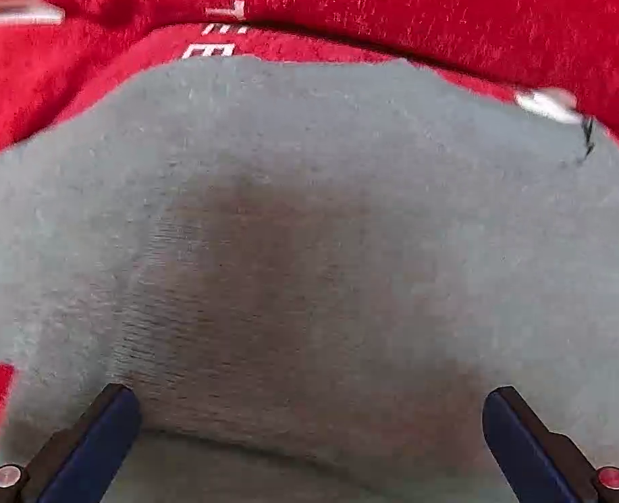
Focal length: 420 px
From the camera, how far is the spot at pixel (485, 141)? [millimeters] 213 millimeters or so.
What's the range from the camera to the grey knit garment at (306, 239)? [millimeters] Roughly 163 millimeters.
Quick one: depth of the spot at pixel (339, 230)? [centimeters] It's about 16.7 centimeters away.
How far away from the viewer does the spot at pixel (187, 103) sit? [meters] Depth: 0.195 meters.
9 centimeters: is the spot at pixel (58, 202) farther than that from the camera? yep
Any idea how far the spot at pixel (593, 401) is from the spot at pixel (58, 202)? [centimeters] The distance is about 24.8 centimeters.
